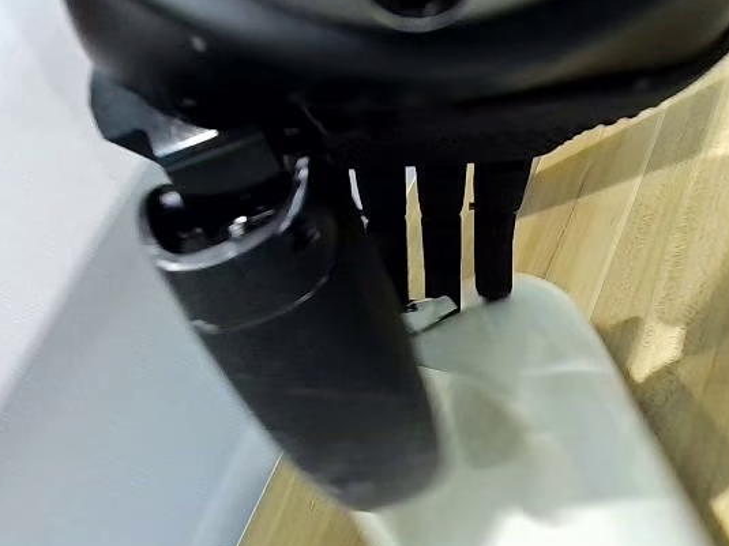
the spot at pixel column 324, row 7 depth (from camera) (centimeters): 4.4
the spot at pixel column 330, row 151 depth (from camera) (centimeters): 6.2
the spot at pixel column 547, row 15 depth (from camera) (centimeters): 4.4
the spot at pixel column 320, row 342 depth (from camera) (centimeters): 6.3
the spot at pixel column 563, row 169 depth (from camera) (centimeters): 27.0
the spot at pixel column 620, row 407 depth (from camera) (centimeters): 13.6
